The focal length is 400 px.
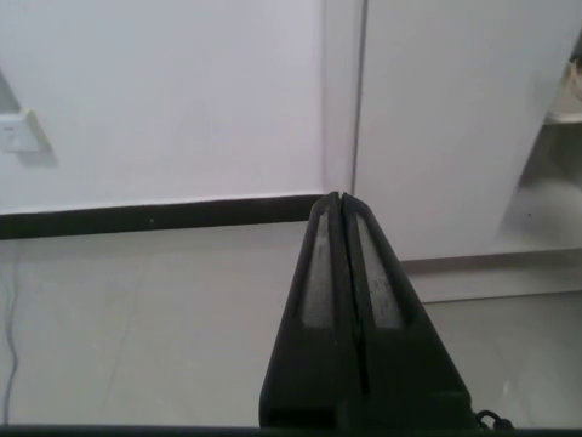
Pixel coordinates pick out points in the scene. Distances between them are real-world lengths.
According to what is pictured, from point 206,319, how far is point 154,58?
41.8 centimetres

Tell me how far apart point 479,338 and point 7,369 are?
748 mm

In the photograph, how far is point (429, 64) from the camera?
0.387 m

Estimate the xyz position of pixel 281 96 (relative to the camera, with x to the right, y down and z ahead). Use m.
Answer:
(-0.016, -0.198, 0.642)

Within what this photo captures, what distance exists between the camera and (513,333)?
63.3 centimetres

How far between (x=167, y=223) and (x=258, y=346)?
1.005 ft

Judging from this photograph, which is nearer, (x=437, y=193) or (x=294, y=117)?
(x=437, y=193)

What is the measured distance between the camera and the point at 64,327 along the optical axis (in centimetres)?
65.9

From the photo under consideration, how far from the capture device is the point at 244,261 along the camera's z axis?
0.737 meters

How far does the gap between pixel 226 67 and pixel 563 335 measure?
27.61 inches

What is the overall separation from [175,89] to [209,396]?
471 millimetres

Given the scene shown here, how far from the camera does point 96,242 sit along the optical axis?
30.52 inches

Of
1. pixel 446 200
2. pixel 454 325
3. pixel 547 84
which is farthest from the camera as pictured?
pixel 454 325

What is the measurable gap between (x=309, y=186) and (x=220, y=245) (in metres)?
0.208

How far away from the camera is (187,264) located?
0.737 m

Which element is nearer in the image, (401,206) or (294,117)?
(401,206)

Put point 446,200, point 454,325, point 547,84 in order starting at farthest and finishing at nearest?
point 454,325
point 446,200
point 547,84

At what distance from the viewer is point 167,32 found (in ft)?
1.887

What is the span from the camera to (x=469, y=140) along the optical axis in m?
0.450

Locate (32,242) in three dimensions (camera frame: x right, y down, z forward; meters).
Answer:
(-0.506, 0.047, 0.778)

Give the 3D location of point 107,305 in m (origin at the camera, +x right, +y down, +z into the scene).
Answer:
(-0.317, 0.150, 0.684)

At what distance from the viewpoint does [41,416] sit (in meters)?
0.559
